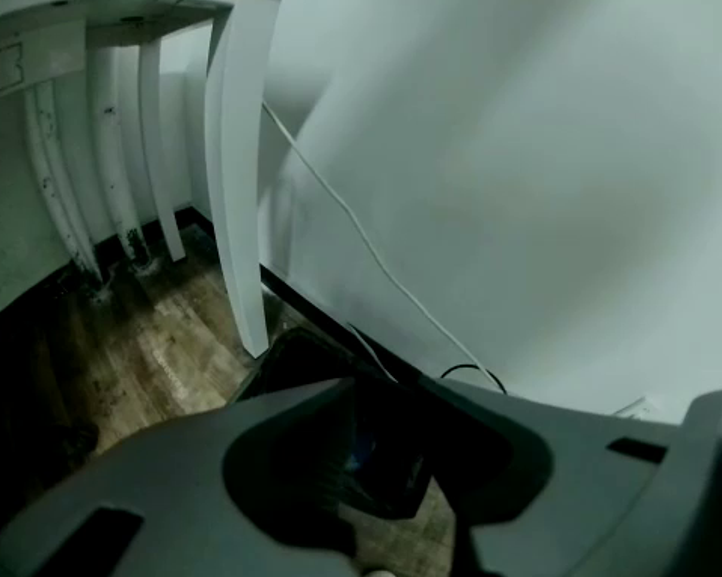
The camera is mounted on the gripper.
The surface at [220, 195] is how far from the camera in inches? I'd say 10.1 inches.
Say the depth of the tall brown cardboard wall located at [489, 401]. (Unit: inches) I don't see any tall brown cardboard wall in this image.
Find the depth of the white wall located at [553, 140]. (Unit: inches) 7.2 inches from the camera.
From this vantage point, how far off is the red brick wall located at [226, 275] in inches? I can't find the red brick wall in this picture.
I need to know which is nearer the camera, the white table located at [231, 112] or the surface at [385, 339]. Going with the white table located at [231, 112].
